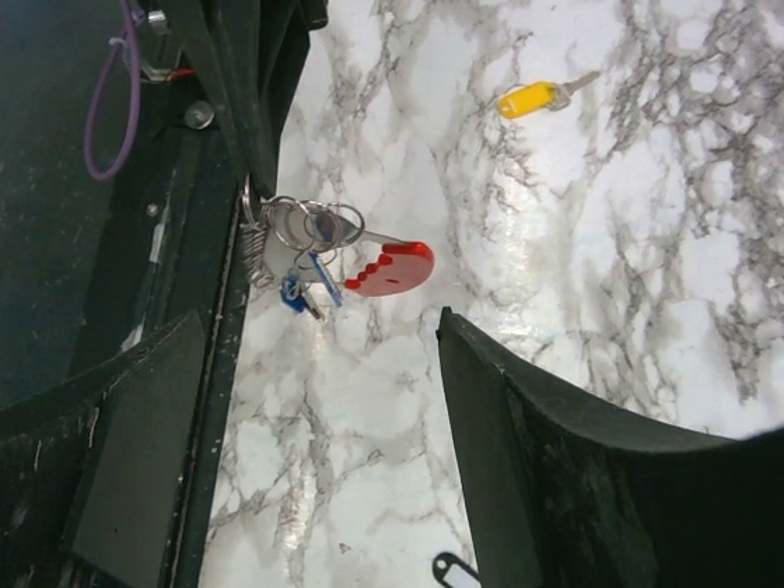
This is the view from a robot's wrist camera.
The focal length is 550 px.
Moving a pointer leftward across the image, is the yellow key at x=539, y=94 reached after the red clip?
No

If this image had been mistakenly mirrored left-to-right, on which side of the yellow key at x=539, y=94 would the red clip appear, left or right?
Right

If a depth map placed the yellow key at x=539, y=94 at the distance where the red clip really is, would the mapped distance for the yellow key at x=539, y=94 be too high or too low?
Too low

